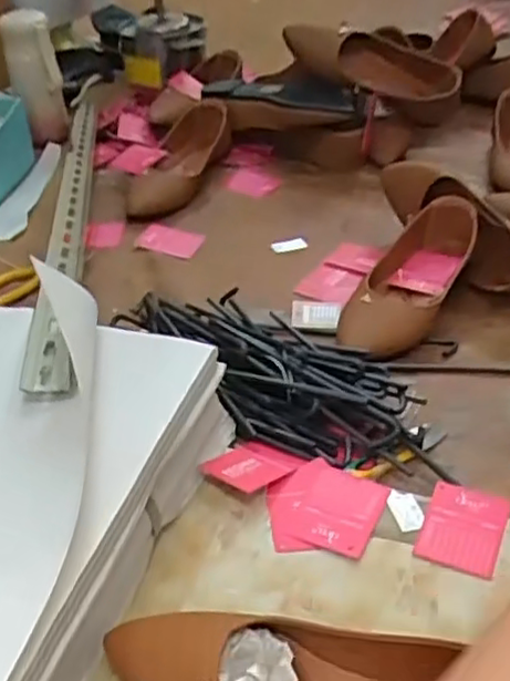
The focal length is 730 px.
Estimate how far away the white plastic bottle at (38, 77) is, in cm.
107.9
